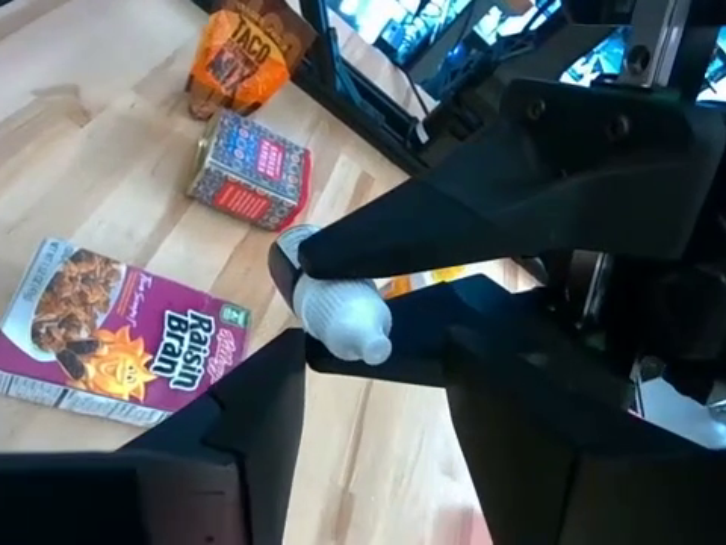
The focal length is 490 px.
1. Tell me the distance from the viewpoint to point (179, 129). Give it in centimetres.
38.7 centimetres.
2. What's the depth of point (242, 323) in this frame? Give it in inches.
11.6 inches.
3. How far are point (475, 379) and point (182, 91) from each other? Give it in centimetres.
40.2 centimetres.
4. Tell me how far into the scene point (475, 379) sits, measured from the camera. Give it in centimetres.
8.9 centimetres.
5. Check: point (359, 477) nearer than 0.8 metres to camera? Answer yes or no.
Yes.
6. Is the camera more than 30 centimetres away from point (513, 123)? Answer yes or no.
No.
